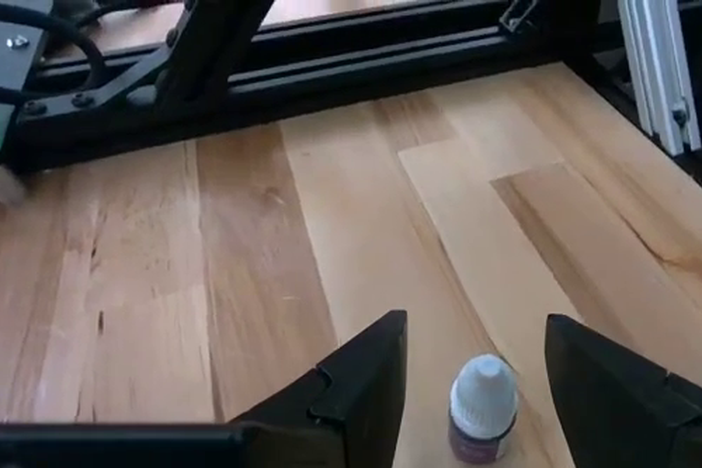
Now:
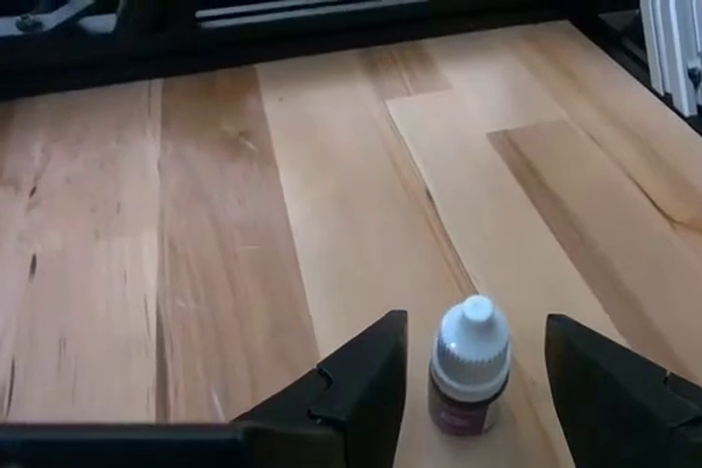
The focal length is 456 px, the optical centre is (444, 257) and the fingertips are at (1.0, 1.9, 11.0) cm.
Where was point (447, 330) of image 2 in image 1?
[464, 380]
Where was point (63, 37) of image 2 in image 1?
[111, 110]
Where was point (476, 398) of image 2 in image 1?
[490, 435]
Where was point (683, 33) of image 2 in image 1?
[666, 78]
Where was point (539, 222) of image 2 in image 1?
[541, 265]
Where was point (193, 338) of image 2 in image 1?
[243, 384]
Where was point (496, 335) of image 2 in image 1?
[506, 385]
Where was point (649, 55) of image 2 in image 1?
[637, 98]
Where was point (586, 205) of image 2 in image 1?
[582, 247]
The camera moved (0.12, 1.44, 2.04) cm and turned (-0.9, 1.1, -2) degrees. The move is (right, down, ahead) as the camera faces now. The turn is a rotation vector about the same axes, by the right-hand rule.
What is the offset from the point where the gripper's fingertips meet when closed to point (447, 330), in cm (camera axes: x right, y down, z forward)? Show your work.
Match in image 1: (464, 380)
Lens distortion: small
Corrected for the turn = (464, 380) rotated by (0.9, -1.1, 2) degrees = (451, 373)
Parallax in y = 373 − 330 = 43 px
Pixels from centre = 373 − 257 = 116 px
Depth = (focal length × move down − pixels from centre × move ahead) ÷ parallax = (456 × 1.44 − 116 × 2.04) ÷ 43 = (656.64 − 236.64) ÷ 43 = 420 ÷ 43 = 9.8 cm
Right of the camera = (x − centre x) × depth ÷ focal length = (447 − 444) × 9.8 ÷ 456 = 0.1 cm
Down from the camera = (y − centre y) × depth ÷ focal length = (330 − 257) × 9.8 ÷ 456 = 1.6 cm
Offset = (right, down, depth) − fingertips = (0.1, 1.6, 9.8) − (1.0, 1.9, 11.0) = (-0.9, -0.3, -1.2) cm
Is that point where the fingertips would close? yes
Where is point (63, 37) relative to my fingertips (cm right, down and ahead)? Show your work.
Match in image 1: (111, 110)
Lens distortion: small
Corrected for the turn = (111, 110) rotated by (0.9, -1.1, 2) degrees = (101, 88)
Parallax in y = 88 − 37 = 51 px
Pixels from centre = 88 − 257 = -169 px
Depth = (focal length × move down − pixels from centre × move ahead) ÷ parallax = (456 × 1.44 − (-169) × 2.04) ÷ 51 = (656.64 − (-344.76)) ÷ 51 = 1001.4 ÷ 51 = 19.6 cm
Right of the camera ≈ -16.6 cm
Down from the camera ≈ -9.6 cm
Offset = (right, down, depth) − fingertips = (-16.6, -9.6, 19.6) − (1.0, 1.9, 11.0) = (-17.6, -11.5, 8.6) cm
Is that point where the fingertips would close? no
